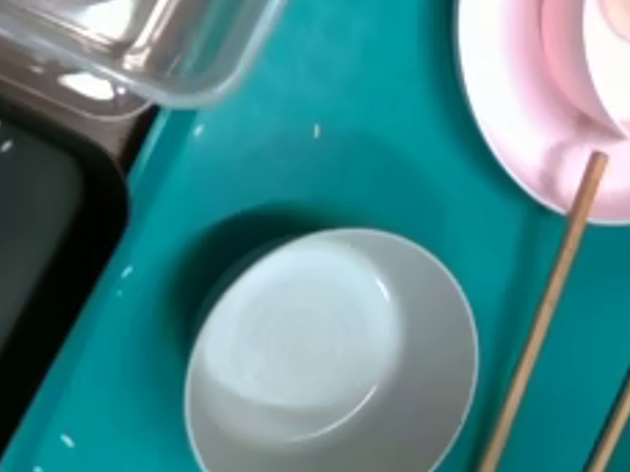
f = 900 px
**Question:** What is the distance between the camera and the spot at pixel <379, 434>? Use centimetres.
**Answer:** 39.3

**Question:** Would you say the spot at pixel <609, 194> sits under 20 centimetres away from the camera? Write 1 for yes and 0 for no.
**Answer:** 0

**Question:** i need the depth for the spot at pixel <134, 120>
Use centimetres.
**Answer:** 34.4

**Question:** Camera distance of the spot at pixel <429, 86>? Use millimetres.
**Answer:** 386

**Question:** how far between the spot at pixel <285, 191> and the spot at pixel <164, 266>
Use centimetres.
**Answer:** 5.8

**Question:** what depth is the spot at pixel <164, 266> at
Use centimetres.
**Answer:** 36.0

